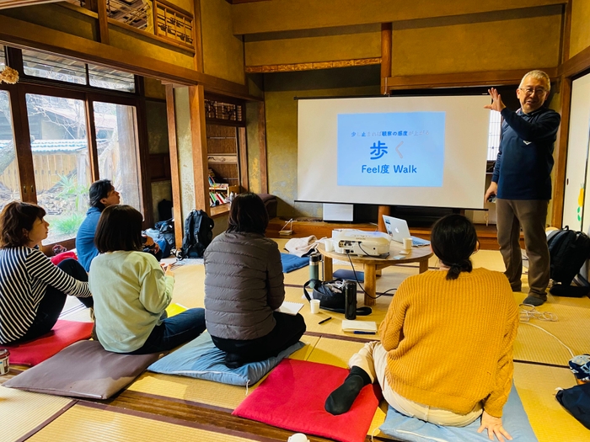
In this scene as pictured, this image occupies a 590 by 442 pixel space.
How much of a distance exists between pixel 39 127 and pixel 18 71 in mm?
552

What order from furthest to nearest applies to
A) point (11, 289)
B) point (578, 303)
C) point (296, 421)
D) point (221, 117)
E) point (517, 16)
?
point (221, 117), point (517, 16), point (578, 303), point (11, 289), point (296, 421)

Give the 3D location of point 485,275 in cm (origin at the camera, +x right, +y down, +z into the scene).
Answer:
(66, 19, 149)

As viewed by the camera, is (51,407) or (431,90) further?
(431,90)

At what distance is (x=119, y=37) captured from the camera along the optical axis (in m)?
3.59

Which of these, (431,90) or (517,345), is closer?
(517,345)

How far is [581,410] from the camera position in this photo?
177 centimetres

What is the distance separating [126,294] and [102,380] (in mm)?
415

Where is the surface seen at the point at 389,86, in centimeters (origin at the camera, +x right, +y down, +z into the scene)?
(108, -154, 491)

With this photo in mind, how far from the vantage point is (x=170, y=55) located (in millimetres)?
4227

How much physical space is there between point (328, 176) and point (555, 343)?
2995 mm

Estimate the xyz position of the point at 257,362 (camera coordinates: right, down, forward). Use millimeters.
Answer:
(-192, 724, 2199)

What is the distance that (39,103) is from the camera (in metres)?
4.10

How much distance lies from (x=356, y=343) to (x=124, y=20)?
10.6ft

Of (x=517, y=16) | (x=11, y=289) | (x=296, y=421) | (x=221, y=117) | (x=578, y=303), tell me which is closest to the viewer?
(x=296, y=421)

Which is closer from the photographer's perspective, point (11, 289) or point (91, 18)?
point (11, 289)

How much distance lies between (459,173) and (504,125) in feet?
4.04

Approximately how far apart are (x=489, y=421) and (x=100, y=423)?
61.7 inches

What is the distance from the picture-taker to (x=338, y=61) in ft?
16.9

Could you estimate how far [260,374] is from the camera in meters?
2.13

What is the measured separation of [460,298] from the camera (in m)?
1.47

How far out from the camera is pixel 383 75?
4.94m

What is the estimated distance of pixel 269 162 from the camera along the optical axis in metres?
6.25
